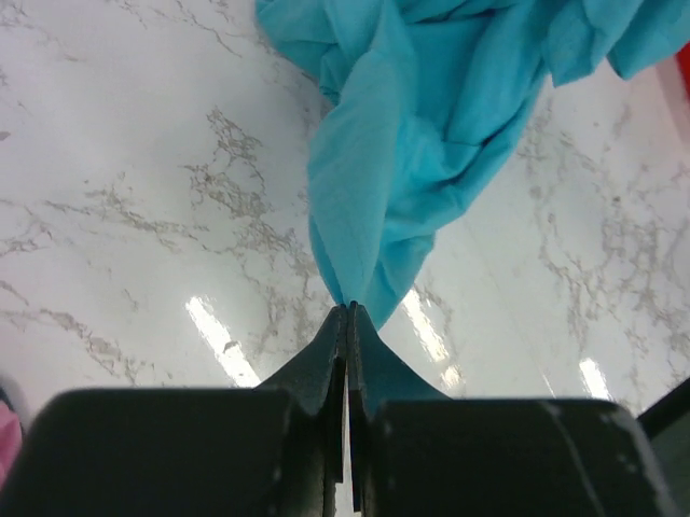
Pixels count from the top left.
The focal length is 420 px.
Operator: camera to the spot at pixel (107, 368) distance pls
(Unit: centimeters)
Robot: About 33cm
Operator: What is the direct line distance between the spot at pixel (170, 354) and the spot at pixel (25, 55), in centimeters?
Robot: About 25cm
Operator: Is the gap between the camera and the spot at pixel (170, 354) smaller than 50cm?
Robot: Yes
